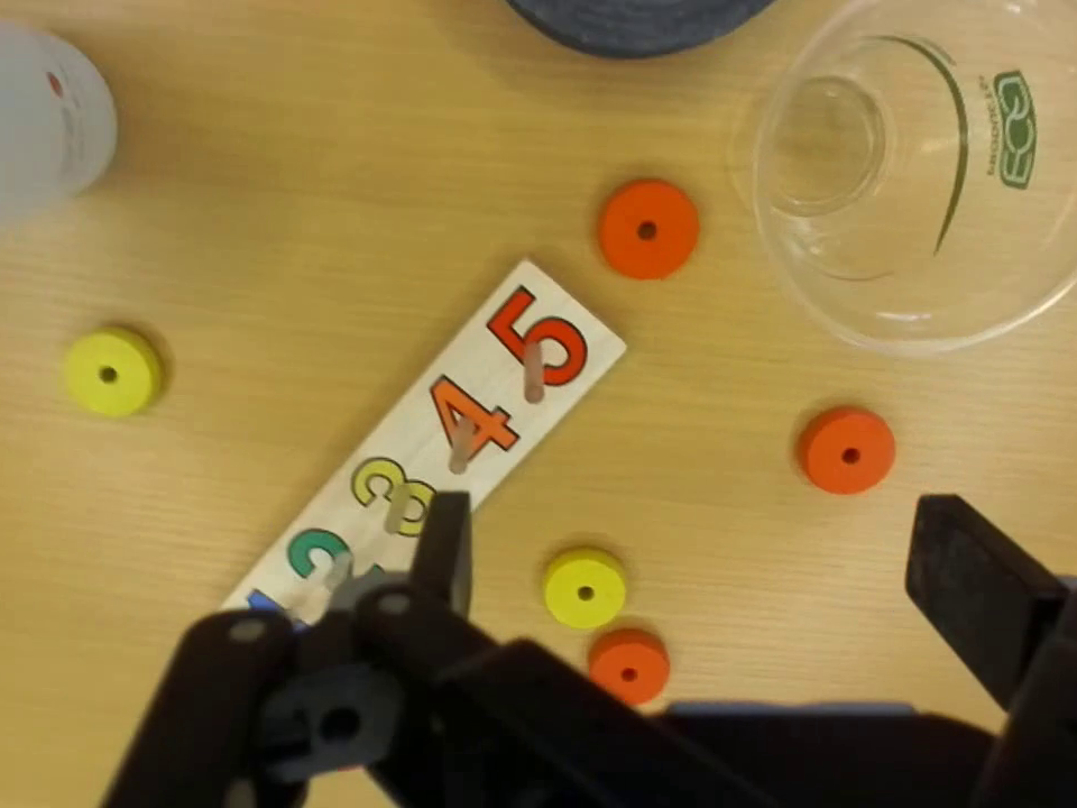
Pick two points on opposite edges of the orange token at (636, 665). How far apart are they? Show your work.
Actual span ≈ 3.8 cm
Edges: (596, 638), (665, 685)
Span in pixels = √((665 - 596)² + (685 - 638)²) = 83 px
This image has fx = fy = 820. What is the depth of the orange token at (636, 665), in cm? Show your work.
Distance = focal length × actual span / span in pixels = 820 × 3.8 / 83 = 37.5 cm
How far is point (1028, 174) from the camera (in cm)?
30.6
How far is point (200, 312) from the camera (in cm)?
33.2
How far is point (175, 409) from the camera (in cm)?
34.6
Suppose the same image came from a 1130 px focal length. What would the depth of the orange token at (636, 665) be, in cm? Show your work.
Distance = focal length × actual span / span in pixels = 1130 × 3.8 / 83 = 51.7 cm
